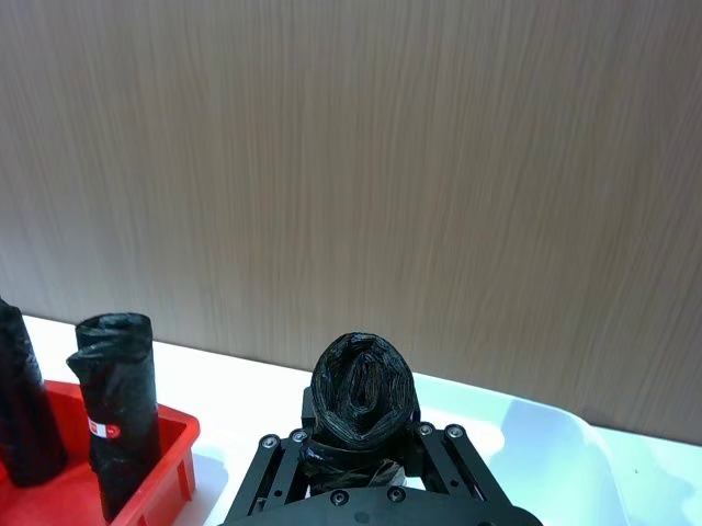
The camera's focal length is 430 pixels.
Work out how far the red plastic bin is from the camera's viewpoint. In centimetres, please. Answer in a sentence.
The distance between the lens and the red plastic bin is 34.7 cm.
